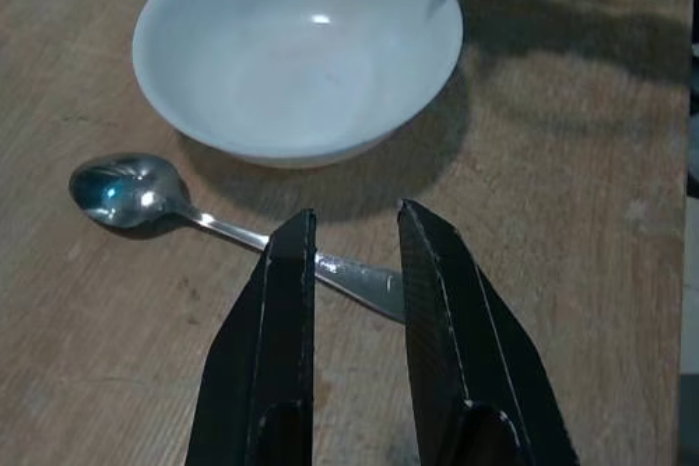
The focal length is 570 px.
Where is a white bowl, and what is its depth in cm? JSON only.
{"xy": [292, 44], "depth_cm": 32.0}
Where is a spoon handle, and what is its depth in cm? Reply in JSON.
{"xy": [373, 286], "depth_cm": 23.6}
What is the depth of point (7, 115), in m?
0.310
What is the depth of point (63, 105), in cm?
31.3
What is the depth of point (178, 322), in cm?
23.4
